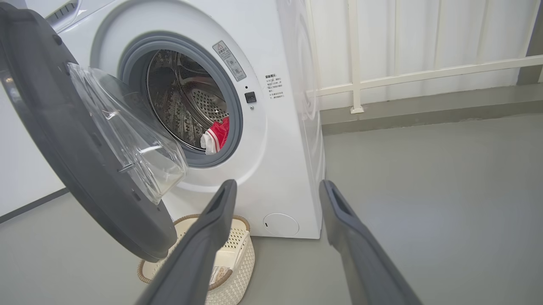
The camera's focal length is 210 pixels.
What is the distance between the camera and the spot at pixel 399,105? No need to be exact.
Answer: approximately 110 cm
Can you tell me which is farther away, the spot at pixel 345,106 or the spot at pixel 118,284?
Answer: the spot at pixel 345,106
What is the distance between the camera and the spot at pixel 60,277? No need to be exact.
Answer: approximately 70 cm
